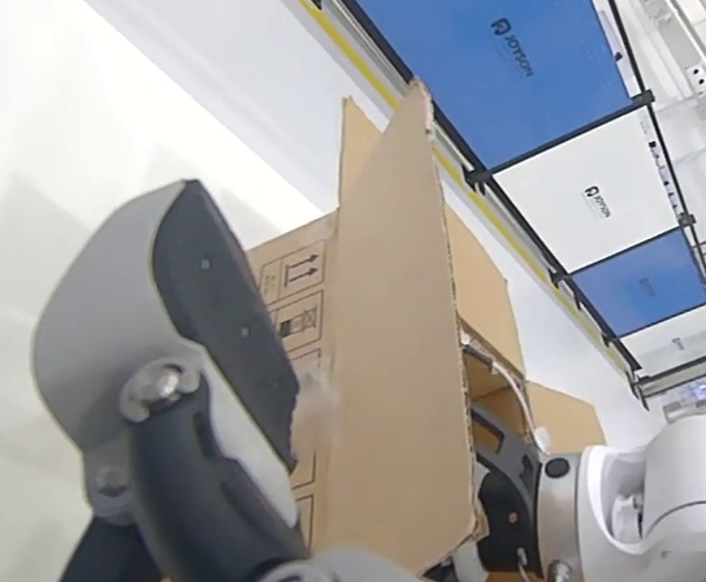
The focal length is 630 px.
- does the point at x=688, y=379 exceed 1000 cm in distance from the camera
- nope
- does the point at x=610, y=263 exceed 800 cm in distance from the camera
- nope
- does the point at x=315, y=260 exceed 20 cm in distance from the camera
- yep
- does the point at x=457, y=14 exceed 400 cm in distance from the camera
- nope
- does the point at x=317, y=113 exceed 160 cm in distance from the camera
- yep
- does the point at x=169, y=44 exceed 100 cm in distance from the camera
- yep
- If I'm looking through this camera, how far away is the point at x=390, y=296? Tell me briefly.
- 28 cm.
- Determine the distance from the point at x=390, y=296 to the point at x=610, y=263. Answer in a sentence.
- My estimate is 436 cm.
